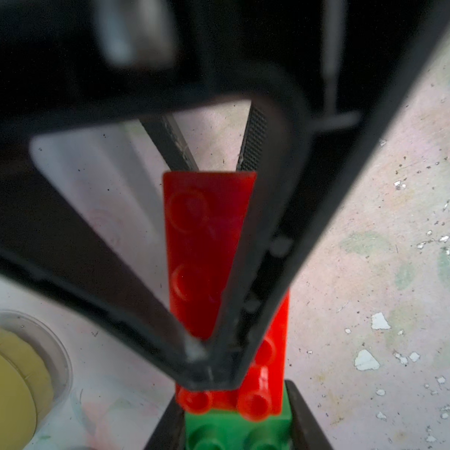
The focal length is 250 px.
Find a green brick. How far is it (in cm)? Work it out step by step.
Location: (218, 430)
Edge pixels: (185, 419), (291, 419)
Apparent size = 291 − 185 = 106 px
Real size ≈ 3.0 cm
Distance = focal length × real size / apparent size = 250 × 3.0 / 106 = 7.1 cm
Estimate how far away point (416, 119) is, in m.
0.17
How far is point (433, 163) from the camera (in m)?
0.17
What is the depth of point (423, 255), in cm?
18.6
